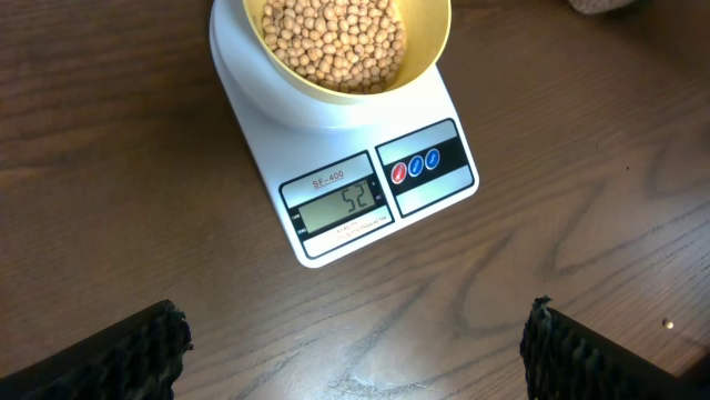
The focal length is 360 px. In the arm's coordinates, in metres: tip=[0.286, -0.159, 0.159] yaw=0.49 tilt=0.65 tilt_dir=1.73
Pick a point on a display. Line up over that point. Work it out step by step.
Display: pixel (337, 206)
Where the gripper would land: (300, 282)
Gap right in the picture ≈ 0.021 m
Gap up in the picture ≈ 0.052 m
Picture right, in the arm's axes = (cos(yaw), sin(yaw)) = (cos(0.49), sin(0.49)) = (0.882, 0.471)
Picture up, in the arm's axes = (-sin(yaw), cos(yaw)) = (-0.471, 0.882)
Move = gap right * picture right + gap up * picture up = 0.021 * (0.882, 0.471) + 0.052 * (-0.471, 0.882) = (-0.006, 0.056) m
Target = tip + move = (0.286, -0.159) + (-0.006, 0.056) = (0.280, -0.103) m
Length of the move = sqrt((-0.006)^2 + 0.056^2) = 0.056 m
Lined up before the move (within 0.02 m)? 0.056 >= 0.02, so no
